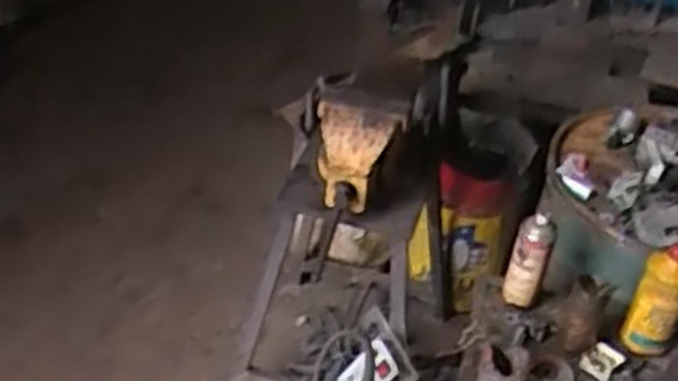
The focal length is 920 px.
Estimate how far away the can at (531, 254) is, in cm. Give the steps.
Edge pixels: (542, 213), (513, 306)
Actual span ≈ 17.5 cm
Span in the image = √((542 - 513)² + (306 - 213)²) = 97 px
Depth = focal length · actual span / span in the image = 920 · 17.5 / 97 = 166.0 cm
